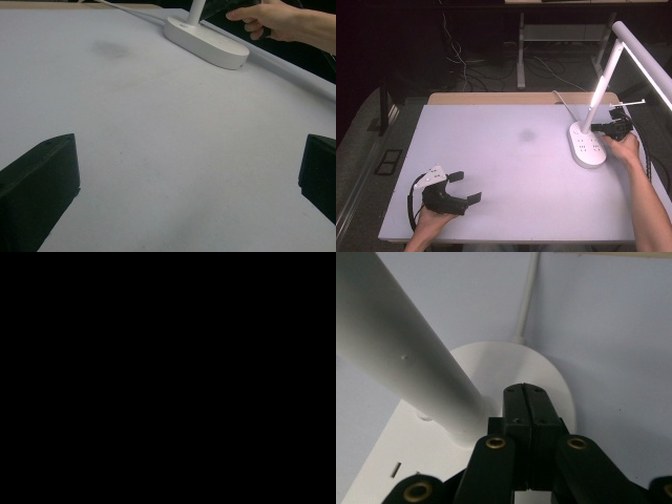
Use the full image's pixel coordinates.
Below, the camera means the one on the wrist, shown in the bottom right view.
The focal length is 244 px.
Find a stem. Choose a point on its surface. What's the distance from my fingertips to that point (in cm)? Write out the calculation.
Where the fingertips would meet: pixel (516, 399), depth: about 11.2 cm
Stem: pixel (368, 336), depth: about 5.2 cm
Forward = object depth - fingertip depth = 5.2 - 11.2 = -6.0 cm
Right of the fingertips: about -3.7 cm
Down from the fingertips: about -1.7 cm
Distance = sqrt(forward^2 + right^2 + down^2) = sqrt((-6.0)^2 + (-3.7)^2 + (-1.7)^2) = 7.3 cm
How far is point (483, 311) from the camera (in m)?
0.198
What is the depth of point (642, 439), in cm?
12.8
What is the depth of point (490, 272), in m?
0.218
